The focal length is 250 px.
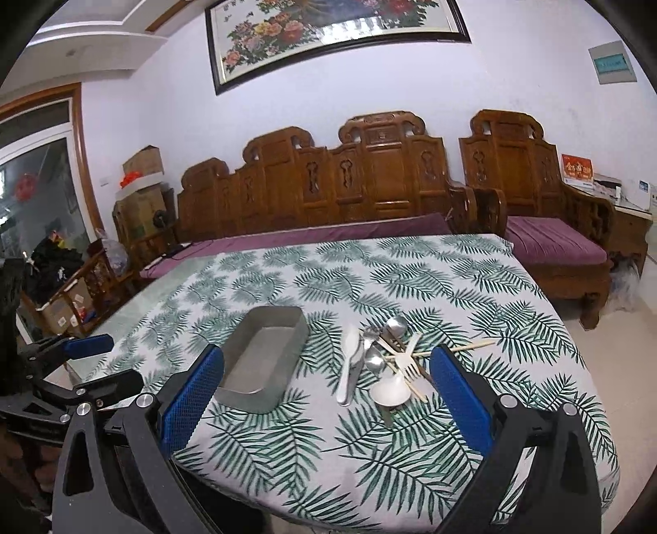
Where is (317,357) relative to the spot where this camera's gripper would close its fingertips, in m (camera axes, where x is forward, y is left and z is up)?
(0.289, 0.017, -0.101)

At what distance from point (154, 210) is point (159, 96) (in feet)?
3.780

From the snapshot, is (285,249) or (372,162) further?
(372,162)

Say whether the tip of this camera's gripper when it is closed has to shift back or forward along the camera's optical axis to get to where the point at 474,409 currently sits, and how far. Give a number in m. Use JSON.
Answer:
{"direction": "back", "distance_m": 0.059}

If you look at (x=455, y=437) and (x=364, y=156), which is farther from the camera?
(x=364, y=156)

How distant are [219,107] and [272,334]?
186.2 cm

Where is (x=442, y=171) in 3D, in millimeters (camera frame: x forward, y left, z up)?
(1253, -662, 609)

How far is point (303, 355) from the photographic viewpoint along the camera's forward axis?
429 millimetres

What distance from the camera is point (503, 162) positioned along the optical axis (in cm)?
110.1

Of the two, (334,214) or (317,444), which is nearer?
(317,444)

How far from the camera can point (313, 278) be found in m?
0.691

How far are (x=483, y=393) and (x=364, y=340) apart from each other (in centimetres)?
35.4

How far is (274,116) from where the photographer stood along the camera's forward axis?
56.74 inches

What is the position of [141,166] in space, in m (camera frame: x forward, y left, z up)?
(1.664, 1.679, 0.999)

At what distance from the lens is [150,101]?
5.084ft

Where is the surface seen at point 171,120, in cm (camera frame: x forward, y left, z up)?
(162.0, 139.0, 139.6)

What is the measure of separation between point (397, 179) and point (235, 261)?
100.6cm

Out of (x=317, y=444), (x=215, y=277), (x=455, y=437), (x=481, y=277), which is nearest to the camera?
(x=455, y=437)

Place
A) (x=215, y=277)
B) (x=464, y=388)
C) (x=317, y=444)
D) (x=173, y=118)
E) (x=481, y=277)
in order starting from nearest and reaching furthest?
(x=464, y=388) < (x=317, y=444) < (x=481, y=277) < (x=215, y=277) < (x=173, y=118)

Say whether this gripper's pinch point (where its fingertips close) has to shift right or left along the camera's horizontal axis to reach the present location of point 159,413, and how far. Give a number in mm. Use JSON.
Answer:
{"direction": "left", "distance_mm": 59}

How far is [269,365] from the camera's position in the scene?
1.368ft

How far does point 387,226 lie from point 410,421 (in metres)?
1.152

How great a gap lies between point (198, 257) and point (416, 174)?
125.0 cm

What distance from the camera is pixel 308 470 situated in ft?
0.782

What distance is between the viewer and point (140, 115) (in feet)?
5.425

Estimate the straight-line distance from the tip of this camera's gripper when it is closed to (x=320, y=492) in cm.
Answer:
22.3

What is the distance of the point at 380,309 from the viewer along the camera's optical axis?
1.664 ft
